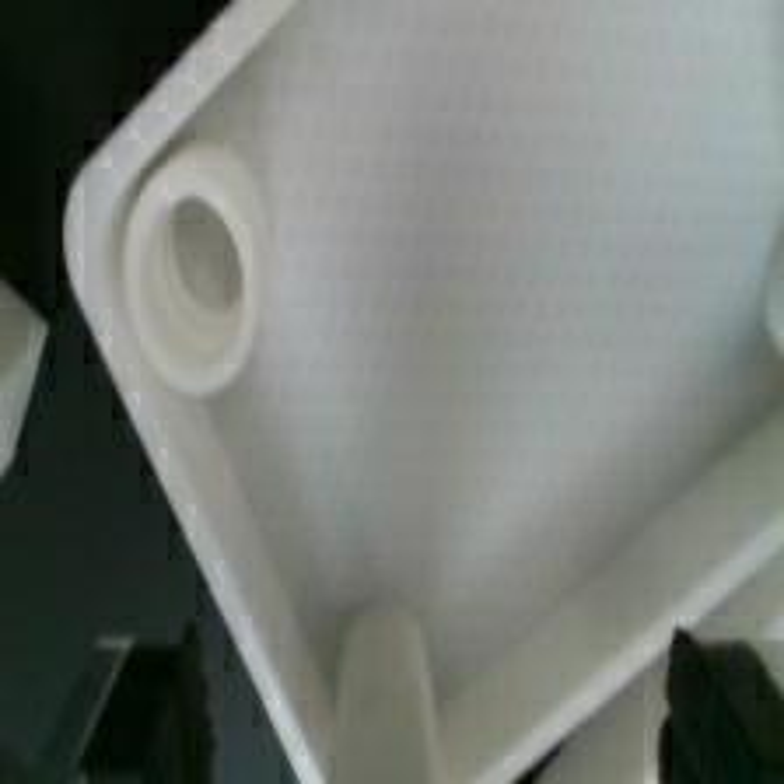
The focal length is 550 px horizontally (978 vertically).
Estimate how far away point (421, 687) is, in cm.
17.6
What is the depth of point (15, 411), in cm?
16.9
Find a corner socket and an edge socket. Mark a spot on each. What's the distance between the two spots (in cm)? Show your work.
Corner socket: at (194, 281), depth ≈ 16.7 cm
Edge socket: at (386, 666), depth ≈ 18.1 cm
Offset in the image plane ≈ 9.0 cm
Depth offset = 18.1 - 16.7 = 1.4 cm
Distance = sqrt(offset in the image plane^2 + depth offset^2) = sqrt(9.0^2 + 1.4^2) = 9.1 cm
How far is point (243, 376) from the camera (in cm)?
17.6
